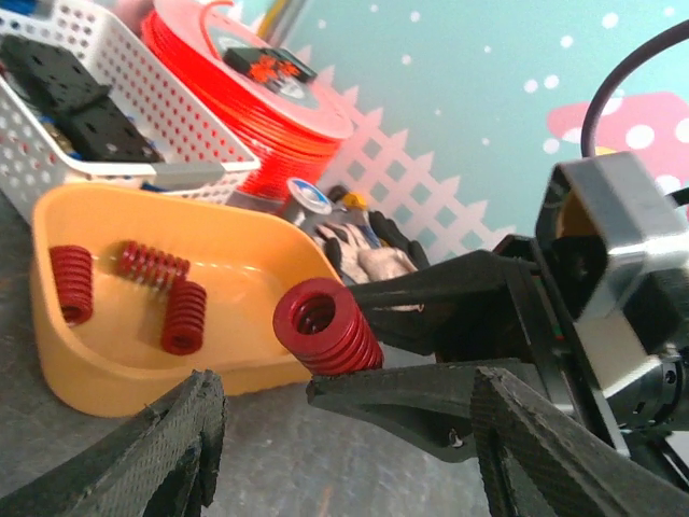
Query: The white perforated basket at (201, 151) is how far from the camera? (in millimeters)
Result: It's roughly 471 millimeters from the lens.
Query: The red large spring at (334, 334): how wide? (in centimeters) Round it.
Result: Maybe 3 centimeters.
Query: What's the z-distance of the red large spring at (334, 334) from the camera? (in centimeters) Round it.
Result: It's 14 centimeters away.
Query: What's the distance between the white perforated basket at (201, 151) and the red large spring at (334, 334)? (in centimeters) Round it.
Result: Somewhere around 40 centimeters.
